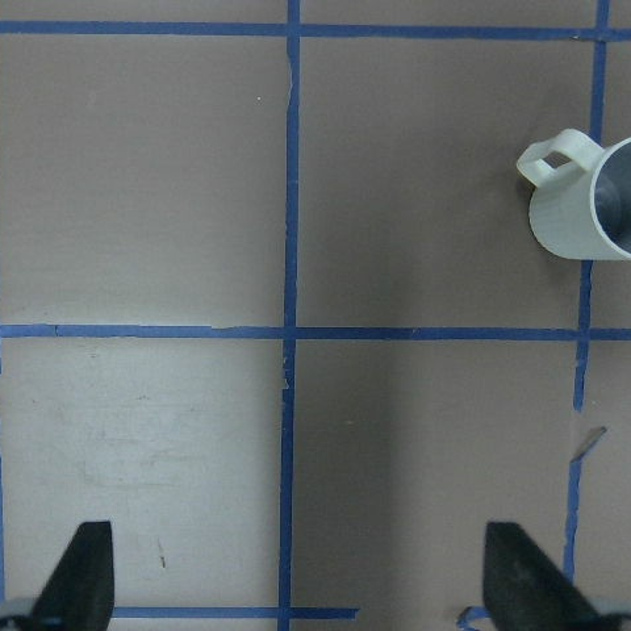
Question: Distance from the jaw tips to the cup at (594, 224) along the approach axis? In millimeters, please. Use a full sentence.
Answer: The fingertips would come level with the cup at (594, 224) after a forward move of 252 mm.

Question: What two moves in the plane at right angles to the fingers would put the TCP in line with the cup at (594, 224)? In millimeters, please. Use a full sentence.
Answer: Depth aside, aligning with the cup at (594, 224) needs a move of 214 mm to the right and 91 mm up.

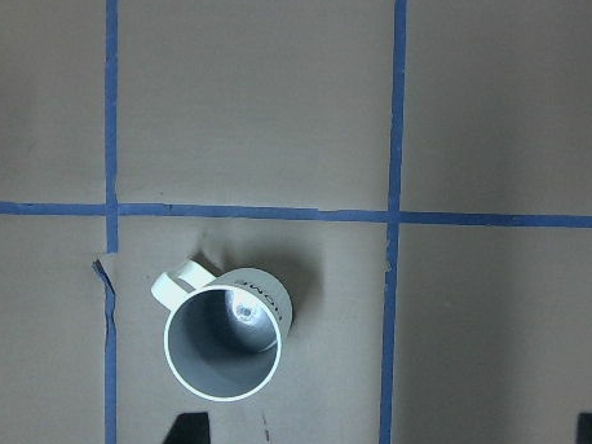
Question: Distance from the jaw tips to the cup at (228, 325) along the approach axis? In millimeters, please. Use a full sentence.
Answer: The fingertips would come level with the cup at (228, 325) after a forward move of 351 mm.

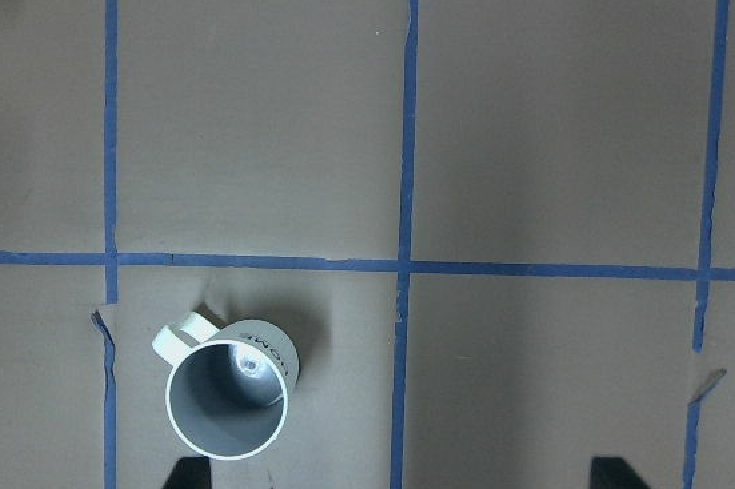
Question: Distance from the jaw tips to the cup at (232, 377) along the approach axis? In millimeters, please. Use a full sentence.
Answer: The fingertips would come level with the cup at (232, 377) after a forward move of 347 mm.

